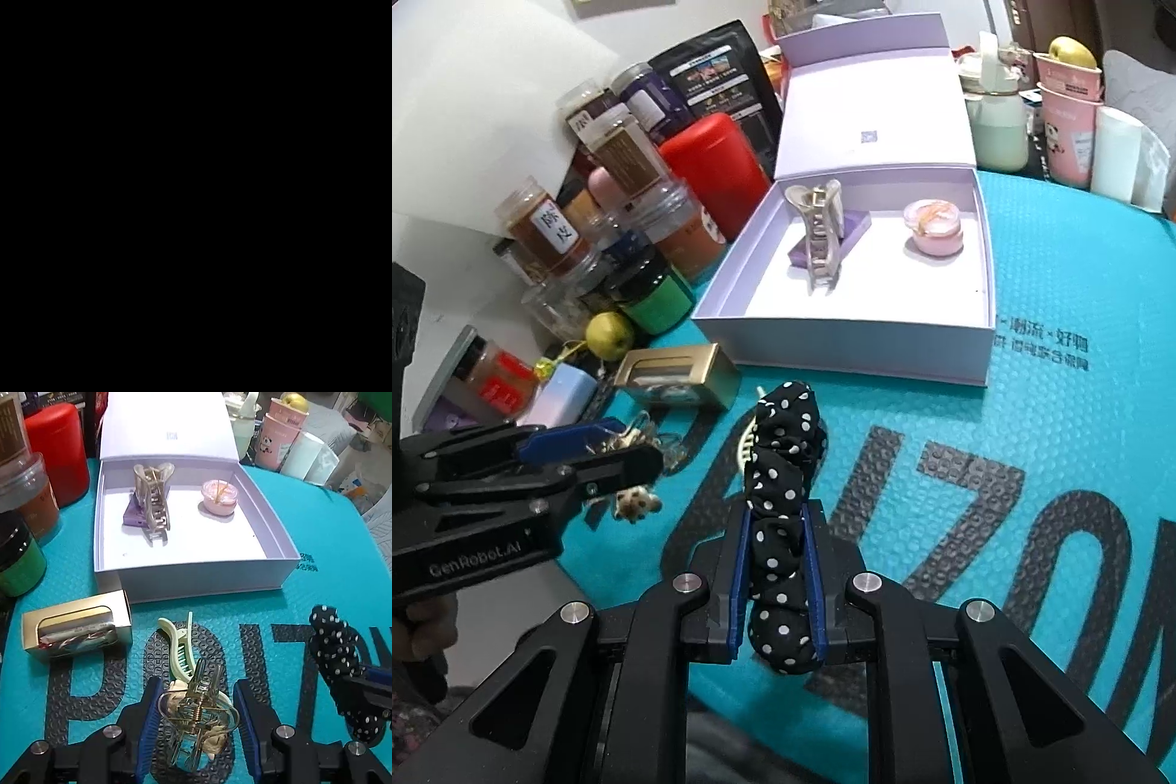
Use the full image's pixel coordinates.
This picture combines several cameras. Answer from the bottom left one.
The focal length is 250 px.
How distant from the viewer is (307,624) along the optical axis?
287 millimetres

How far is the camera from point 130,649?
0.230m

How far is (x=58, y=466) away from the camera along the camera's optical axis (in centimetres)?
27.4

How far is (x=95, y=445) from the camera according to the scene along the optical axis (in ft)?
1.308

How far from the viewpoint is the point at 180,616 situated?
0.855 feet

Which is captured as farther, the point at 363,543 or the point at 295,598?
the point at 363,543

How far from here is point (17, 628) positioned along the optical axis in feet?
0.711

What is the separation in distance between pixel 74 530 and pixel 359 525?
566 mm

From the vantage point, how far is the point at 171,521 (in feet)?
1.113

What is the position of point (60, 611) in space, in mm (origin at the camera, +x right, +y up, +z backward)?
(-118, -18, -191)

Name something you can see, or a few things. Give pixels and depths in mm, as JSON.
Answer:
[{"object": "open lavender box", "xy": [197, 579], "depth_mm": 252}, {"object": "gold box", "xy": [77, 631], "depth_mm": 188}, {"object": "pink jar", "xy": [219, 497], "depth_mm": 342}, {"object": "teal mat", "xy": [337, 591], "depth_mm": 334}, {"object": "red canister", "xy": [57, 450], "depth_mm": 256}]

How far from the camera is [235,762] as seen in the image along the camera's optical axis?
0.596 feet

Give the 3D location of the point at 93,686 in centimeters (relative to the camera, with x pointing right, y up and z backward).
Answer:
(-9.6, -9.0, -20.2)

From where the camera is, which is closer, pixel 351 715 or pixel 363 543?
pixel 351 715

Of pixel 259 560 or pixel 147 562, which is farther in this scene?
pixel 147 562

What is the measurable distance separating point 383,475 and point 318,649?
7.846 ft

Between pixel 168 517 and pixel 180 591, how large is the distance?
10.5 centimetres

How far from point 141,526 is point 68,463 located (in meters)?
0.149
